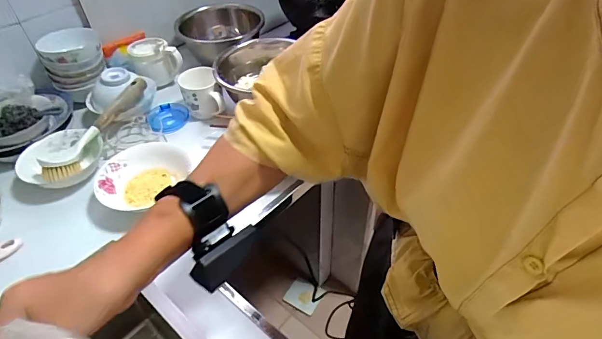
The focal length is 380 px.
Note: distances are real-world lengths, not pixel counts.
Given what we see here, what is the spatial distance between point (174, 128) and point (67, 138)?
0.654 feet

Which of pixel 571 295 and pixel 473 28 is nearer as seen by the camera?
pixel 571 295

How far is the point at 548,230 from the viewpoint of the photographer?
8.66 inches

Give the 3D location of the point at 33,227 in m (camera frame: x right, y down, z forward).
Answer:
(-0.435, 0.094, 0.617)

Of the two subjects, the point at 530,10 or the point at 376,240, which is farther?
the point at 376,240

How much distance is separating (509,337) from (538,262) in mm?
59

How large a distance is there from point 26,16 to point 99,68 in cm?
17.3

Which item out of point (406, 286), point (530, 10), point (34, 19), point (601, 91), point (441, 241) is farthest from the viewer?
point (34, 19)

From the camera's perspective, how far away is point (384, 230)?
579 millimetres

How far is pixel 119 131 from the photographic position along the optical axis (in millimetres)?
771

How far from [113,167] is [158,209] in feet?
1.29

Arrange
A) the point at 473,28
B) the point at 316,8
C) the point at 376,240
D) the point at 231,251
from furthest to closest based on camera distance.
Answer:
the point at 316,8 > the point at 376,240 > the point at 231,251 > the point at 473,28

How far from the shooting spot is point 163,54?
0.86 m

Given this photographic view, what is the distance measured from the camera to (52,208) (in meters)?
0.66

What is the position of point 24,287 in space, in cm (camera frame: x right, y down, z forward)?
(-19.7, 8.4, 27.2)

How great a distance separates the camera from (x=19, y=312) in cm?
26.4

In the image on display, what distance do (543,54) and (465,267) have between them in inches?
6.02

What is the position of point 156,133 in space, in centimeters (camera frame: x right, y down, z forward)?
(-29.3, -7.3, 77.1)

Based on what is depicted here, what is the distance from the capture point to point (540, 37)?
206 millimetres

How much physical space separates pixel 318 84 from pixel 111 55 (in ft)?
2.55

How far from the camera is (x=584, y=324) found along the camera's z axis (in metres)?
0.21

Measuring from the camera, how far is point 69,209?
66.9cm
